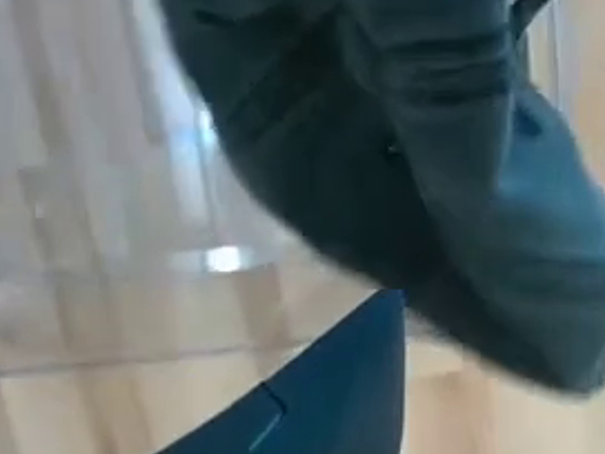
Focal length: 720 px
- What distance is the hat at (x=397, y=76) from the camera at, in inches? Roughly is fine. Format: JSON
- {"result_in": 5}
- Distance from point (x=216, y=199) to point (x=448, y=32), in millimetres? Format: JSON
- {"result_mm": 230}
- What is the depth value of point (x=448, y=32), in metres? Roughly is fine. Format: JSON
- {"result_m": 0.12}
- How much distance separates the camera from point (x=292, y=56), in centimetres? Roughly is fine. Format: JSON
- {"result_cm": 15}
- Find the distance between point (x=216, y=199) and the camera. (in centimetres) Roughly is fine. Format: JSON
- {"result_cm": 34}
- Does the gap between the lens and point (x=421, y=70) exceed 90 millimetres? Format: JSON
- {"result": true}
